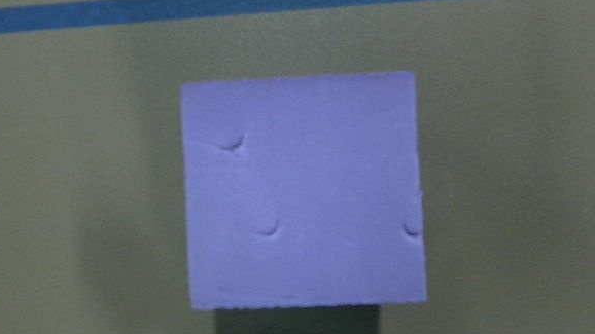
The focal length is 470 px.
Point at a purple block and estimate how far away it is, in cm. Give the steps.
Position in the image: (303, 190)
Endpoints: (186, 197), (419, 186)
Size in the image = √((419 - 186)² + (197 - 186)²) = 233 px
True size ≈ 6.0 cm
Depth = focal length × true size / size in the image = 470 × 6.0 / 233 = 12.1 cm
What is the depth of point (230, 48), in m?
0.18
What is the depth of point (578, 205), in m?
0.18
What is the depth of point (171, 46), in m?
0.18
